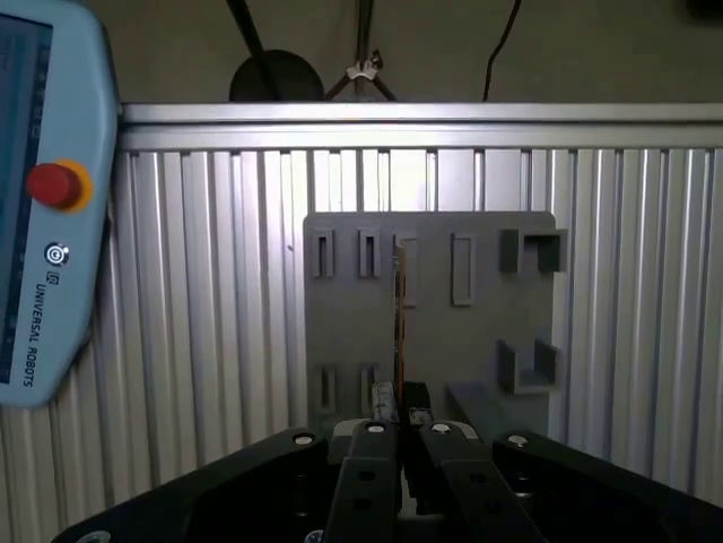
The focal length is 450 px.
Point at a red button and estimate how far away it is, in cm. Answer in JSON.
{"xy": [53, 183], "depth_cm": 29.4}
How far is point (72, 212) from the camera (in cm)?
31.4
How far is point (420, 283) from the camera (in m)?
0.36
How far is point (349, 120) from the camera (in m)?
0.36
